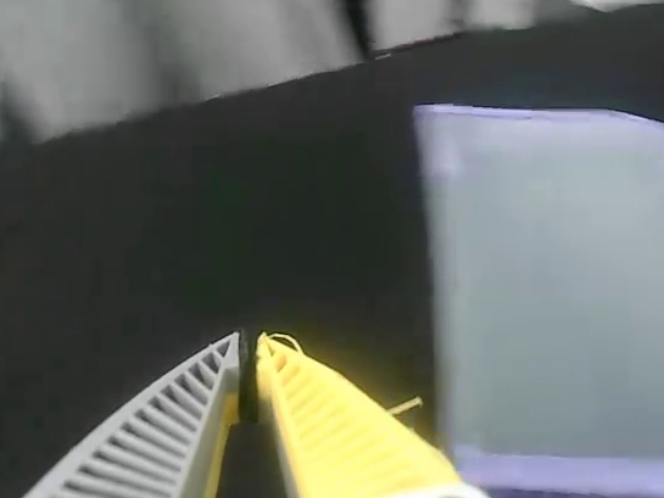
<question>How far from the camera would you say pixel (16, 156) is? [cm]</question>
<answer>About 37.4 cm from the camera.</answer>
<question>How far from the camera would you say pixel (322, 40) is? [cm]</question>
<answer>About 53.6 cm from the camera.</answer>
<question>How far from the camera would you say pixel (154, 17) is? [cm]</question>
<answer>About 45.7 cm from the camera.</answer>
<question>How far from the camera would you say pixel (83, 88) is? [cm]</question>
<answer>About 45.8 cm from the camera.</answer>
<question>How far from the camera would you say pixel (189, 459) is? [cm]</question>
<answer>About 8.8 cm from the camera.</answer>
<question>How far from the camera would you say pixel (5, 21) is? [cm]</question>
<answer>About 41.4 cm from the camera.</answer>
